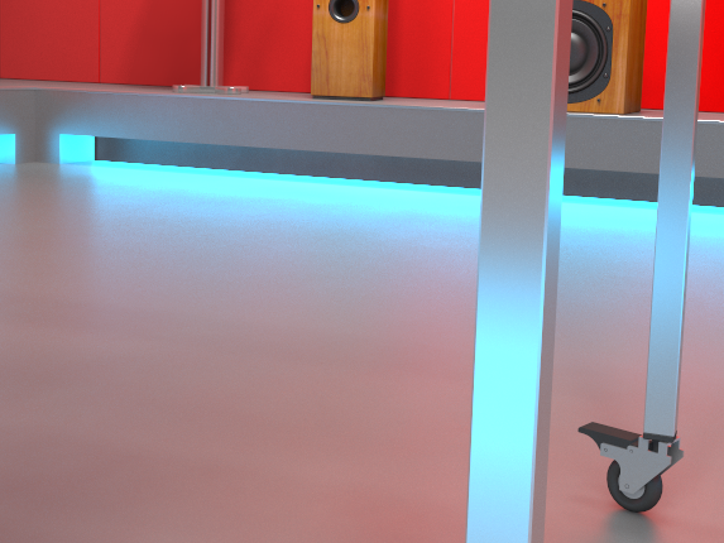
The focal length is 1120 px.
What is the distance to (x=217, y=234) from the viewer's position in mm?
2377

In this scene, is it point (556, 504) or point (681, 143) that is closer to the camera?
point (681, 143)

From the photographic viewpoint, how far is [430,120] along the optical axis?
3247 millimetres

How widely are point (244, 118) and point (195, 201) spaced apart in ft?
2.11

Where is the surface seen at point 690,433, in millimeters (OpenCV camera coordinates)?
(341, 168, 1166)

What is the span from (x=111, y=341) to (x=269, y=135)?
6.71 ft

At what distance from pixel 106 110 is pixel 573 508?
2.97 meters

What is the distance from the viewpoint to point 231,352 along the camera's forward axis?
1429mm

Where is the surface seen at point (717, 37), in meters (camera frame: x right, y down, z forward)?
(1.18, -0.78, 3.65)

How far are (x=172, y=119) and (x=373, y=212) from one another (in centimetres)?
105

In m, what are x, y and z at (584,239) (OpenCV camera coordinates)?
(0.49, -0.07, 2.47)

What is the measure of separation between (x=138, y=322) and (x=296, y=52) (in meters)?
2.80

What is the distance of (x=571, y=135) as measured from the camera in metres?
3.10

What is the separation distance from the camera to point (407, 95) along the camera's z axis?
409 cm

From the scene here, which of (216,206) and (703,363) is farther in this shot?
(216,206)

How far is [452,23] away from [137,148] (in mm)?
1203

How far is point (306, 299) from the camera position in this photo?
1.76 metres

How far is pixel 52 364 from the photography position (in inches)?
53.3

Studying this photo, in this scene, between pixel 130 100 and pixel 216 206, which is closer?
pixel 216 206

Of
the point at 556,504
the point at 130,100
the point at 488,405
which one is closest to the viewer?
the point at 488,405

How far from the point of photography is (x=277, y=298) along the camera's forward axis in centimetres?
176

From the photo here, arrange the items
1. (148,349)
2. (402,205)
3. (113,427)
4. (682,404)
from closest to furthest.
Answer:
(113,427)
(682,404)
(148,349)
(402,205)

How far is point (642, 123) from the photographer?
3.02 metres
